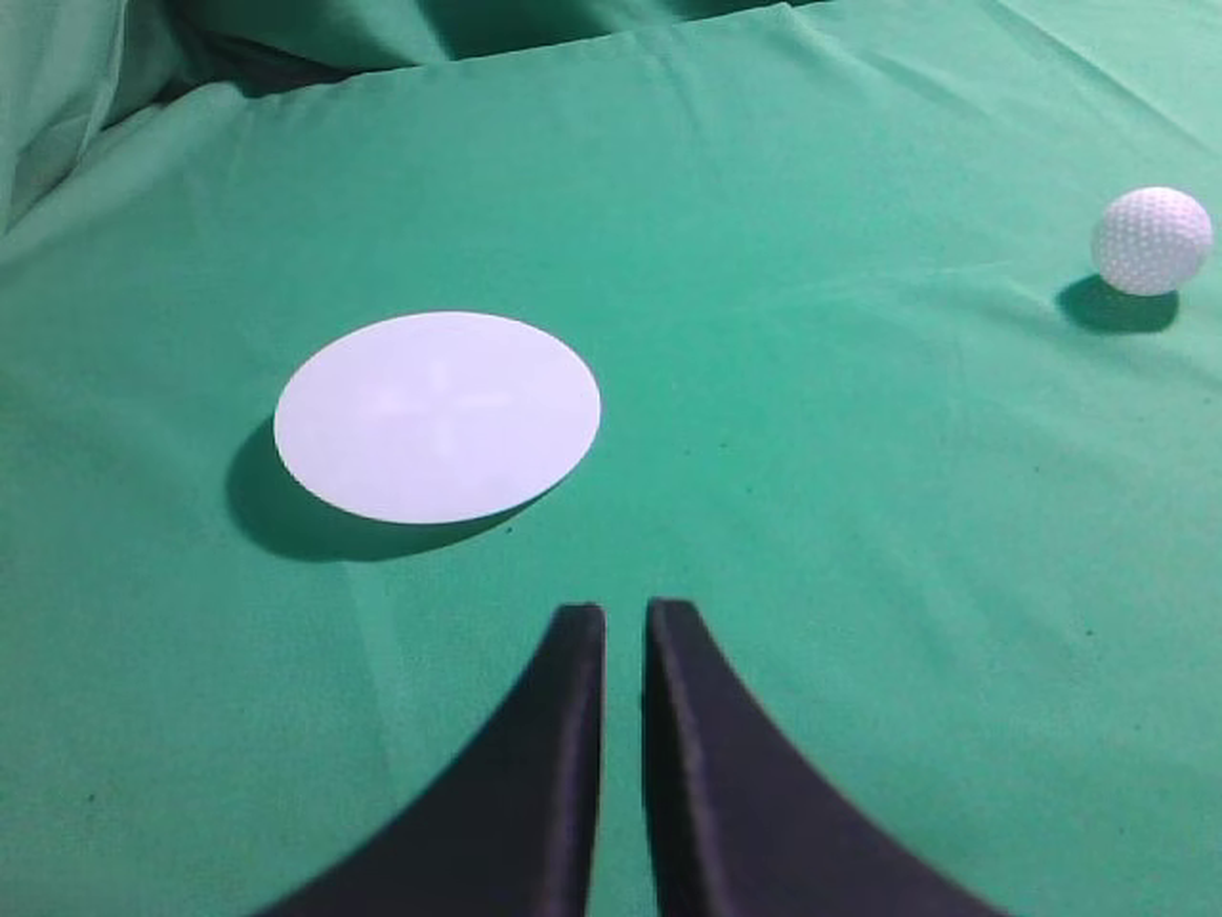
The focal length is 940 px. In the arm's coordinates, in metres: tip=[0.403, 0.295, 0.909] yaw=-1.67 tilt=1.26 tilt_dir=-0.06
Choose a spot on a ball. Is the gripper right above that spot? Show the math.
Ball: at (1152, 241)
Where the gripper would land: below the picture
Gap right in the picture ≈ 0.182 m
Gap up in the picture ≈ 0.237 m
Picture right, in the arm's axes = (cos(yaw), sin(yaw)) = (cos(-1.67), sin(-1.67)) = (-0.099, -0.995)
Picture up, in the arm's axes = (-sin(yaw), cos(yaw)) = (0.995, -0.099)
Move = gap right × picture right + gap up × picture up = 0.182 × (-0.099, -0.995) + 0.237 × (0.995, -0.099) = (0.218, -0.205) m
New position = tip + move = (0.403, 0.295) + (0.218, -0.205) = (0.621, 0.090) m
Length of the move = √(0.218² + (-0.205)²) = 0.299 m
Lined up (within 0.02 m)? 0.299 ≥ 0.02, so no
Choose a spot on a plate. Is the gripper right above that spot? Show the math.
Plate: at (438, 415)
Where the gripper would land: below the picture
Gap right in the picture ≈ -0.081 m
Gap up in the picture ≈ 0.198 m
Picture right, in the arm's axes = (cos(yaw), sin(yaw)) = (cos(-1.67), sin(-1.67)) = (-0.099, -0.995)
Picture up, in the arm's axes = (-sin(yaw), cos(yaw)) = (0.995, -0.099)
Move = gap right × picture right + gap up × picture up = -0.081 × (-0.099, -0.995) + 0.198 × (0.995, -0.099) = (0.205, 0.061) m
New position = tip + move = (0.403, 0.295) + (0.205, 0.061) = (0.608, 0.356) m
Length of the move = √(0.205² + 0.061²) = 0.214 m
Lined up (within 0.02 m)? 0.214 ≥ 0.02, so no
